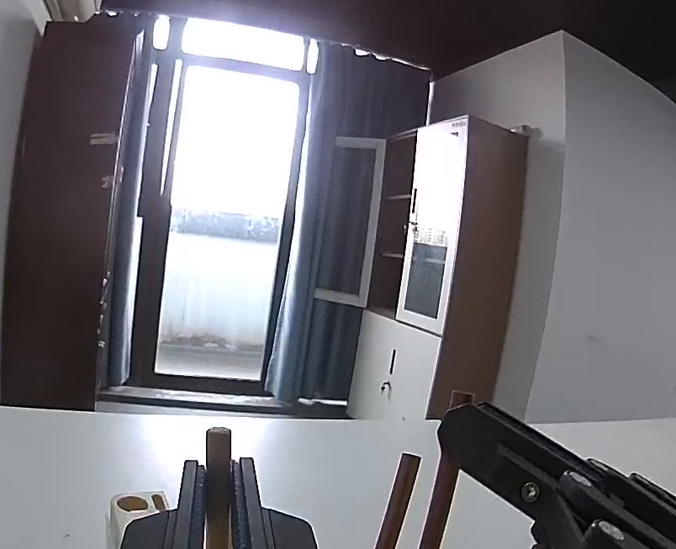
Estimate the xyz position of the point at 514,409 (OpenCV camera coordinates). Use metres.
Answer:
(0.847, 0.588, 2.261)

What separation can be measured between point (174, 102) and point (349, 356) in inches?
73.98

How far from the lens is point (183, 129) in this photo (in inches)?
119.03

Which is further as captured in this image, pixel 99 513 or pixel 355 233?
pixel 355 233

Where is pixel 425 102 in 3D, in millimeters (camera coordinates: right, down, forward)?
(615, -1129, 3267)

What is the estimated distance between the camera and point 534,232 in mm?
2319

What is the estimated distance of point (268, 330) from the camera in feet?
10.63

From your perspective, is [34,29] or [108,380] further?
[108,380]

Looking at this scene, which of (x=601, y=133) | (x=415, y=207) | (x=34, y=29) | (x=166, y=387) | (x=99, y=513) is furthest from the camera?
(x=166, y=387)

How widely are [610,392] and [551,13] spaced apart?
203.6 cm

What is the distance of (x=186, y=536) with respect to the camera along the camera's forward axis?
0.280ft

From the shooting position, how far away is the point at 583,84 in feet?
7.15

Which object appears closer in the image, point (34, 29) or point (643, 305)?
point (34, 29)

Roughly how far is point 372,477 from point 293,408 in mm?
2408

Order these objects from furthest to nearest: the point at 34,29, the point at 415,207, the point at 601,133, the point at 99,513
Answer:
1. the point at 415,207
2. the point at 601,133
3. the point at 34,29
4. the point at 99,513

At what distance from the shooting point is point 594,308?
226.5 cm

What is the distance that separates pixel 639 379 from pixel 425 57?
2285mm

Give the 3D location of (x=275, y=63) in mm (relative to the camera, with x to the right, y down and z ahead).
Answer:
(-340, -1370, 3140)

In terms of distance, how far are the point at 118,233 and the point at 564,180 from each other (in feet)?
7.63

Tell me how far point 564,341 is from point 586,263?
0.37 m

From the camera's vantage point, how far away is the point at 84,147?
73.69 inches

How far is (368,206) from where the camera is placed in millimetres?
3050

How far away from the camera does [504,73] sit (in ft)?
8.44
